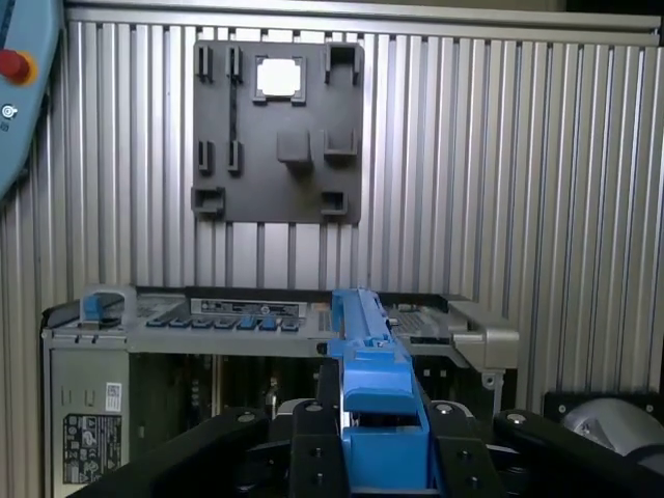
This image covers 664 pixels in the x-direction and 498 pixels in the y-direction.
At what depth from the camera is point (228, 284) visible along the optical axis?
1.680ft

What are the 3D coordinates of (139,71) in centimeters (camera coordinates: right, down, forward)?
(-23.6, -22.5, 50.0)

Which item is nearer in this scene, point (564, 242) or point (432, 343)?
point (432, 343)

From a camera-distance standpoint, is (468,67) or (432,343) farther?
(468,67)

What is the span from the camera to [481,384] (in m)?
0.362

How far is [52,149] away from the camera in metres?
0.496

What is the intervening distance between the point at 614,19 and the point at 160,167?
1.961 ft

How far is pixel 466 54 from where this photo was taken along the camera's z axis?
517 millimetres

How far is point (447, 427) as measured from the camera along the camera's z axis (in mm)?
103

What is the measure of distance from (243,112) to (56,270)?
30.2 cm

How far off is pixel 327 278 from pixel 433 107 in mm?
254

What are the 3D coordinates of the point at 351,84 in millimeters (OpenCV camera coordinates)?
(24, -207, 500)

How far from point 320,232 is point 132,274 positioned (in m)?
0.238

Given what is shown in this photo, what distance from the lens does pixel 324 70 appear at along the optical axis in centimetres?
49.6

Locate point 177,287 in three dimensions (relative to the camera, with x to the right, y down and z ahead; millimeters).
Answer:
(-191, 41, 509)

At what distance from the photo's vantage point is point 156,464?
8.6 centimetres

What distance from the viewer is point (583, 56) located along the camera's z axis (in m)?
0.521

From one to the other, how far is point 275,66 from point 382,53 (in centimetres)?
13.6

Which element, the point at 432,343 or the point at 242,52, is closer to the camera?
the point at 432,343

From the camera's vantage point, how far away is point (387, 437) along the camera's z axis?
10.4 centimetres

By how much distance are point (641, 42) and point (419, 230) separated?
14.60 inches
